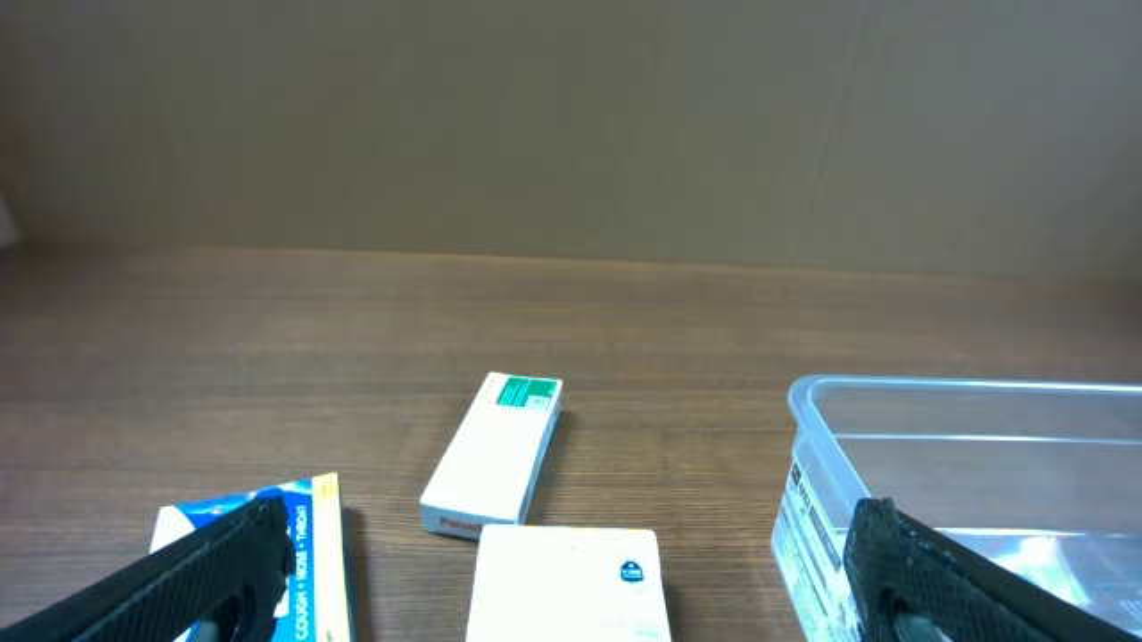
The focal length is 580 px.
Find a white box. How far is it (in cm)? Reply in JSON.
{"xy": [482, 484], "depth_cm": 30.1}
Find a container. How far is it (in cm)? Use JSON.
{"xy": [1001, 457], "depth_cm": 29.7}
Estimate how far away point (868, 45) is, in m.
0.522
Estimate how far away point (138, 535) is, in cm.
28.9
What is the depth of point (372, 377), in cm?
41.9
